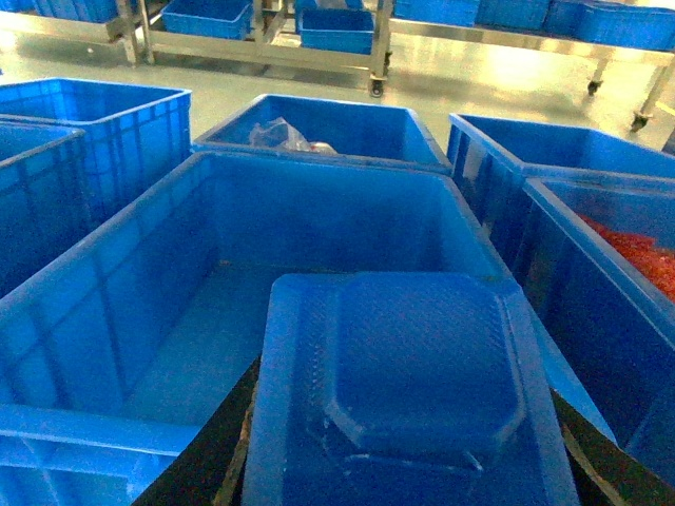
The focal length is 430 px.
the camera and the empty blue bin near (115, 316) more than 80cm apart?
no
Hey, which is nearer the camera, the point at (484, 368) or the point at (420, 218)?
The point at (484, 368) and the point at (420, 218) differ in depth, and the closer of them is the point at (484, 368).
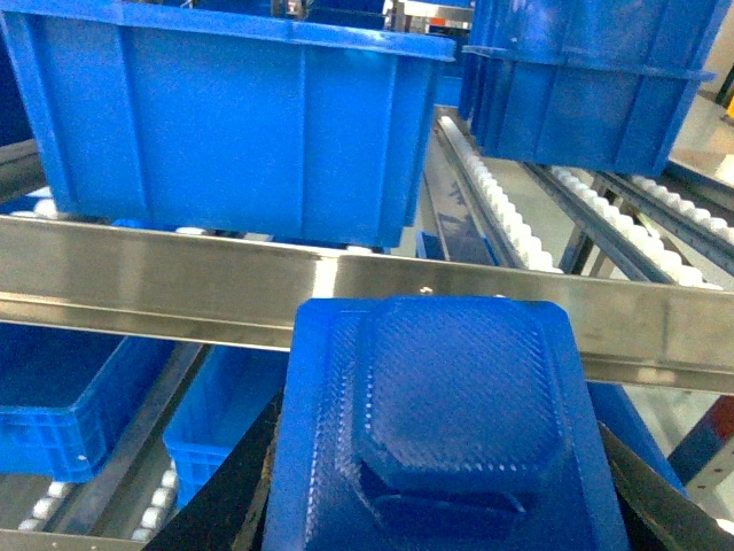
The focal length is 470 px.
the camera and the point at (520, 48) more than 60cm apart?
yes
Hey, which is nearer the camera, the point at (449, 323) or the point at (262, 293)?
The point at (449, 323) and the point at (262, 293) differ in depth, and the closer of them is the point at (449, 323).
